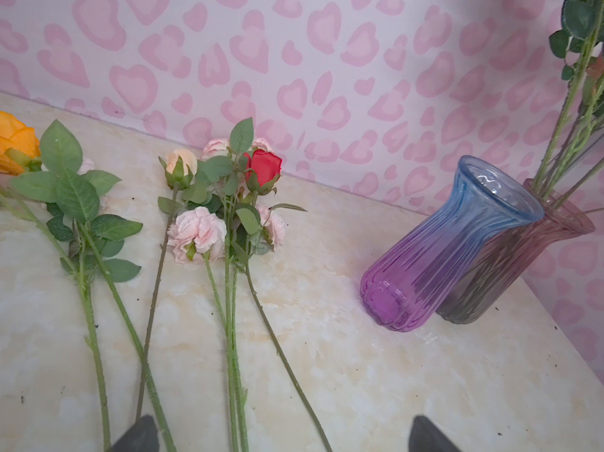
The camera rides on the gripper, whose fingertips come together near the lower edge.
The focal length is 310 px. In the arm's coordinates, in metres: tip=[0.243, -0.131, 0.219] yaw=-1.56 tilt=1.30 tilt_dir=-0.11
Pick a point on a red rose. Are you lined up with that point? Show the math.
Red rose: at (263, 167)
Where the gripper would land if lowered vertically: below the picture
Offset right in the picture: about 0.028 m
Offset up in the picture: about 0.365 m
Picture right, in the arm's axes = (cos(yaw), sin(yaw)) = (cos(-1.56), sin(-1.56)) = (0.011, -1.000)
Picture up, in the arm's axes = (-sin(yaw), cos(yaw)) = (1.000, 0.011)
Move = offset right * picture right + offset up * picture up = 0.028 * (0.011, -1.000) + 0.365 * (1.000, 0.011) = (0.365, -0.024) m
Goal = tip + move = (0.243, -0.131) + (0.365, -0.024) = (0.608, -0.155) m
Distance to move = sqrt(0.365^2 + (-0.024)^2) = 0.366 m
Lined up (within 0.02 m)? 0.366 >= 0.02, so no
